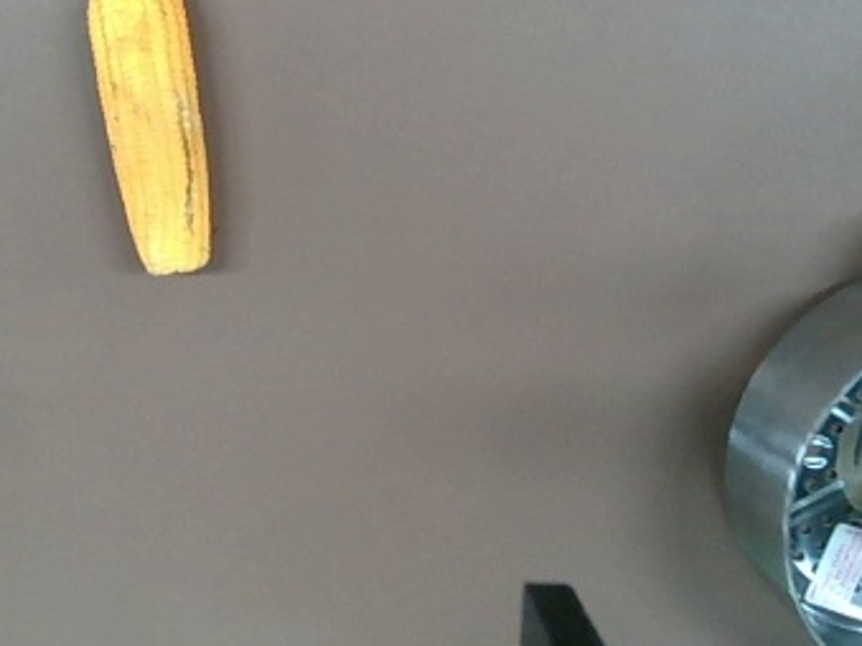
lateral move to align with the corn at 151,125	6.4 centimeters to the left
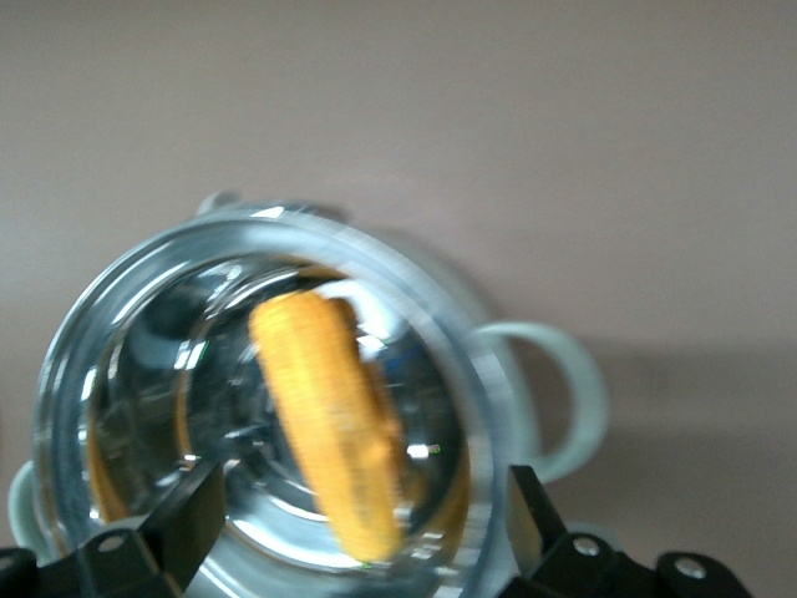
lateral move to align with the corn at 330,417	2.4 centimeters to the left
